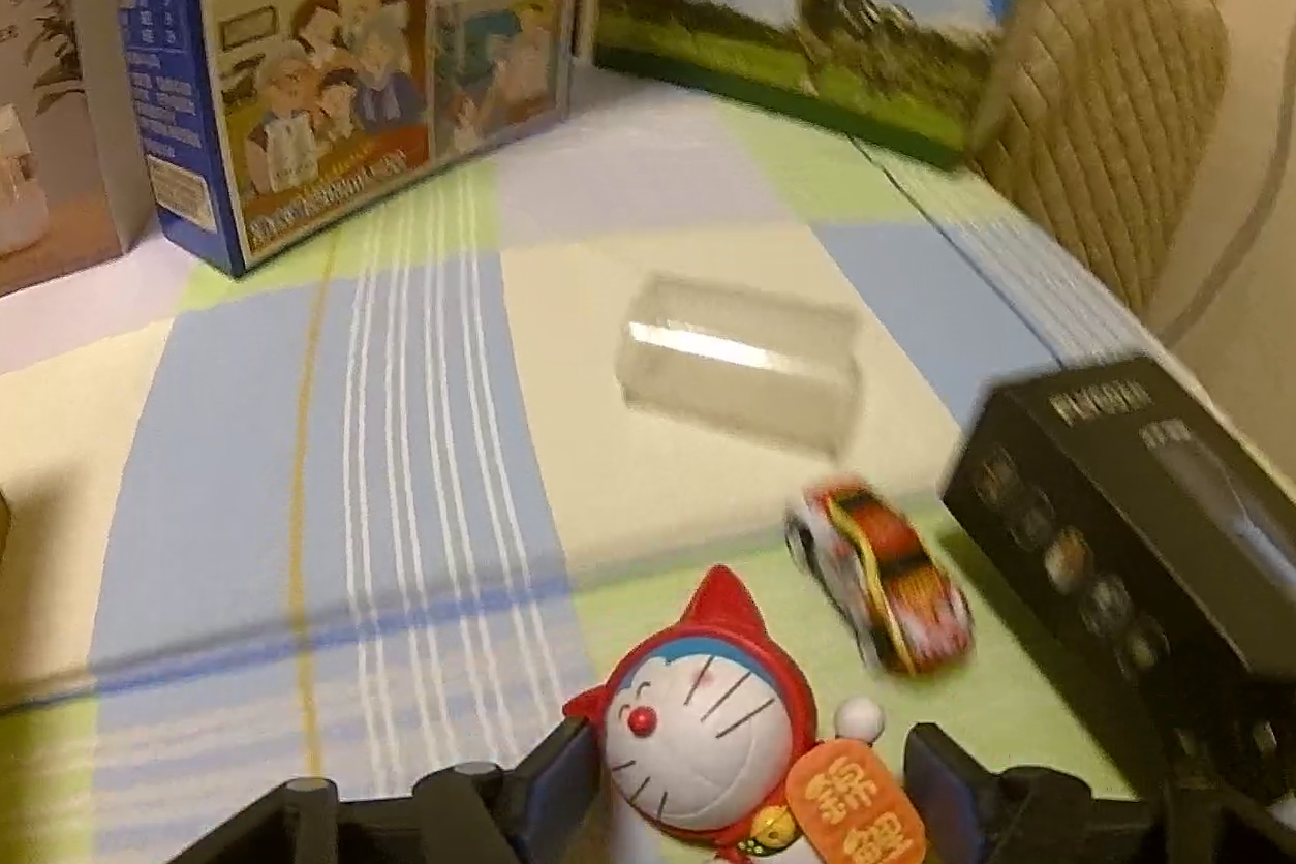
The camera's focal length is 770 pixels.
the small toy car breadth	2.9 centimetres.
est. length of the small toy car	6.2 centimetres.
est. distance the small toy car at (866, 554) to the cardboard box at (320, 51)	29.2 centimetres.
